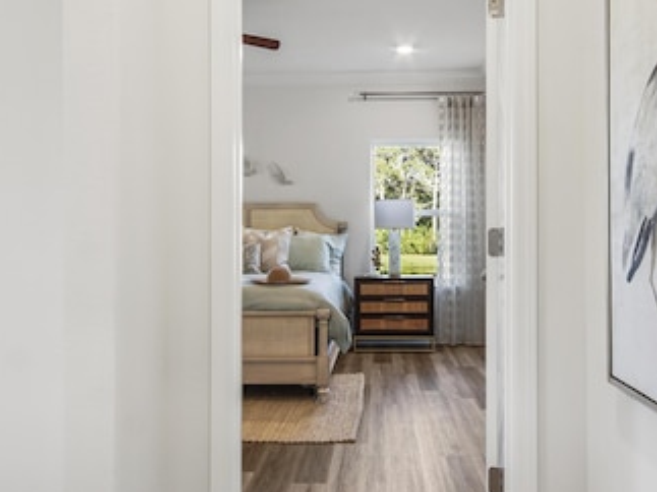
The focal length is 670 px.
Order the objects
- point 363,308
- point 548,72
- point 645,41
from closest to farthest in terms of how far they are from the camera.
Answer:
1. point 645,41
2. point 548,72
3. point 363,308

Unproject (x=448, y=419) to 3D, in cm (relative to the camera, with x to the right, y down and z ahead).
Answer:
(72, 103, 404)

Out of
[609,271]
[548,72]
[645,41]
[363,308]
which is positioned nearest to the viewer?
[645,41]

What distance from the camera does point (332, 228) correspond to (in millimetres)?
6389

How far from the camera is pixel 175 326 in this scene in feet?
6.13

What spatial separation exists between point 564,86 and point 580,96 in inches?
2.0

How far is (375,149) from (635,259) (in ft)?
17.2

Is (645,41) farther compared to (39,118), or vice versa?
(39,118)

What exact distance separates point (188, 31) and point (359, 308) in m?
4.48

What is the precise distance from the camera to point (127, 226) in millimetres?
1530

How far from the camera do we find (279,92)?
6453 millimetres

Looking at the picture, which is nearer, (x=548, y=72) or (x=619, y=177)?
(x=619, y=177)

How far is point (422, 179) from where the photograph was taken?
652cm

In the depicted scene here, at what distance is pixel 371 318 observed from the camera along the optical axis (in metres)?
6.08

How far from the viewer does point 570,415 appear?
1823 mm

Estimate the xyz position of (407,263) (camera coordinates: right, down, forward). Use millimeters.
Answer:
(786, 164, 6599)

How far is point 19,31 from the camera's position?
6.19 feet

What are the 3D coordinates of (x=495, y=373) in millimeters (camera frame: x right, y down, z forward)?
(501, 378, 2018)

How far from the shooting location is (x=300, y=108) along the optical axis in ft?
21.1

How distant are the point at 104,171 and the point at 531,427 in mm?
1260

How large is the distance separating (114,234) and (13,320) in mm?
698

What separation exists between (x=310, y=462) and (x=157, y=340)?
1.86m

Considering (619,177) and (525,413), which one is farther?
(525,413)
